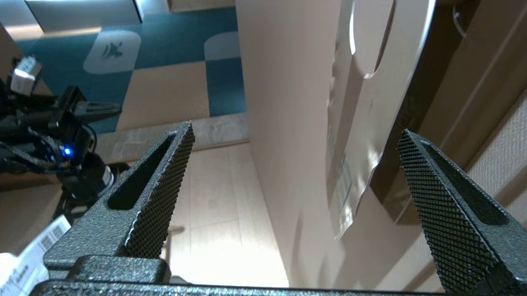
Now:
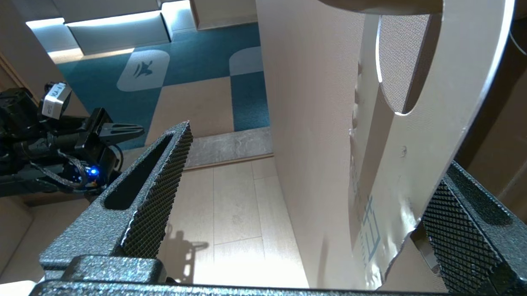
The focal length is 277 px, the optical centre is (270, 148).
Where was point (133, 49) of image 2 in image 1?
[100, 29]
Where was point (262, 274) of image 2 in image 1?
[238, 255]
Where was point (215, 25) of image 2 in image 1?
[189, 8]
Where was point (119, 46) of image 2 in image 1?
[84, 25]
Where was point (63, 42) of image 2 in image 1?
[20, 17]
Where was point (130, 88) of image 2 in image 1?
[98, 70]
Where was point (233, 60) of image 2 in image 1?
[209, 44]
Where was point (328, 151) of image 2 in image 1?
[305, 129]
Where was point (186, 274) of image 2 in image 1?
[162, 258]
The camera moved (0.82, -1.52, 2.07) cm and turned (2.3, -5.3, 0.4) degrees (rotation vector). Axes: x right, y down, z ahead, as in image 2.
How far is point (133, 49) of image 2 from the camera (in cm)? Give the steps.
Match in image 1: (100, 29)
Lens distortion: small
Without the rotation = (100, 29) rotated by (-2.3, 5.3, -0.4) degrees = (135, 48)
Shift in x = 135 − 133 = 2 px, too small to triangulate
Estimated depth ≈ 277.2 cm
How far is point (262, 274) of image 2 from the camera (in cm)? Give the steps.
Match in image 1: (238, 255)
Lens distortion: small
Without the rotation = (238, 255) rotated by (-2.3, 5.3, -0.4) degrees = (264, 267)
Shift in y = 267 − 274 = -7 px, too small to triangulate
Estimated depth ≈ 99.7 cm
